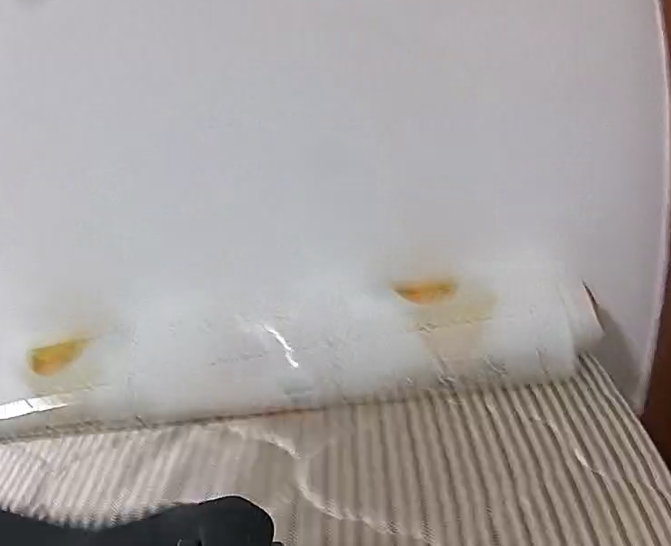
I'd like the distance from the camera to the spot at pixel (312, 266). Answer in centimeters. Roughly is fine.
37 centimeters

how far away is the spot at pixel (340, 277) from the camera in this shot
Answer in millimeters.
355 millimeters

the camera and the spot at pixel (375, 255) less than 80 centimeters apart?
yes

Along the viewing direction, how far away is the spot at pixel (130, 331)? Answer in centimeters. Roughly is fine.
33 centimeters

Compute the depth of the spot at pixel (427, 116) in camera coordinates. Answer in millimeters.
356 millimeters

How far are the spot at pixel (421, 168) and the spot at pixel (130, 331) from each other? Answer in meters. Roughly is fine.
0.22 meters

